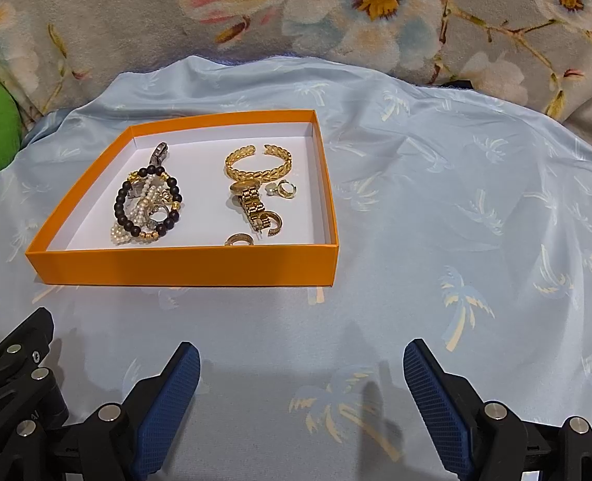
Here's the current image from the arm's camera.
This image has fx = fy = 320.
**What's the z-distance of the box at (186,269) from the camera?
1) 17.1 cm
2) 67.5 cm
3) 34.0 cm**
1

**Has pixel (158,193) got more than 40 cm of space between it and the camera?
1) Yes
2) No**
2

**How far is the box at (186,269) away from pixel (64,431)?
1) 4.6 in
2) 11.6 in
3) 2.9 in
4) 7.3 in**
1

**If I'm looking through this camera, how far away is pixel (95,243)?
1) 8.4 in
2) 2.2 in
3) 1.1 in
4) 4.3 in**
1

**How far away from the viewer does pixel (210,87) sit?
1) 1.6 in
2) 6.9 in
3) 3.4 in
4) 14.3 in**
4

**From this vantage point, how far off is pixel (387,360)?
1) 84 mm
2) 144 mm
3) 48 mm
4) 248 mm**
2

